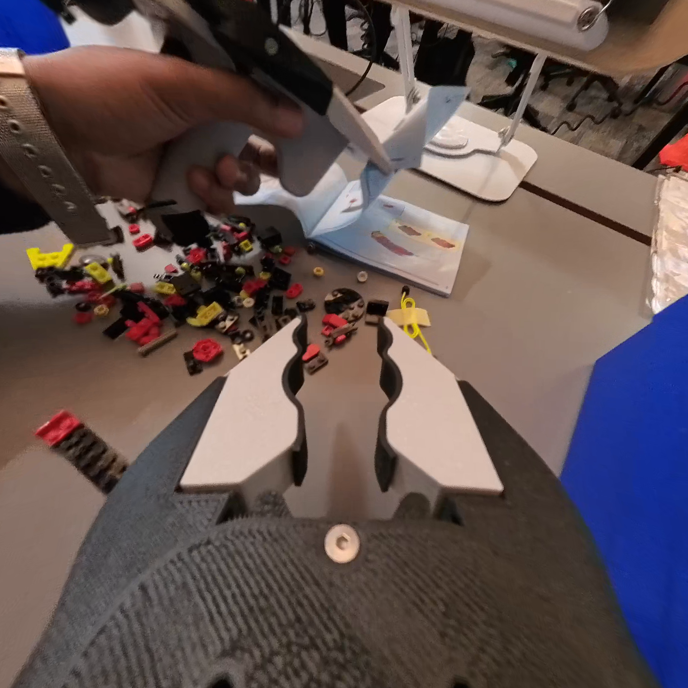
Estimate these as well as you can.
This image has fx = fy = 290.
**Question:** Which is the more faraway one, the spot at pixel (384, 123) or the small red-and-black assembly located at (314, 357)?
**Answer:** My answer is the spot at pixel (384, 123).

